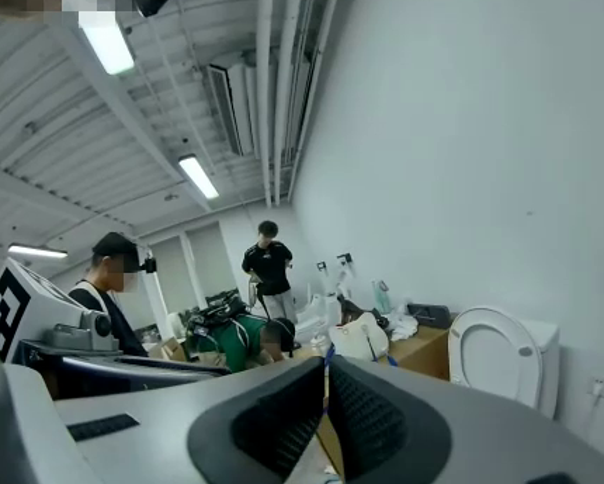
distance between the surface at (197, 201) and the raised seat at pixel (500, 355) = 4.3 m
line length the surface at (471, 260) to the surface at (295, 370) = 1.0 m
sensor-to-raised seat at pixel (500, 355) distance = 0.4 m
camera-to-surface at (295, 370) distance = 0.1 m
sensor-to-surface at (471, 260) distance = 0.8 m
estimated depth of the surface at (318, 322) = 2.6 m
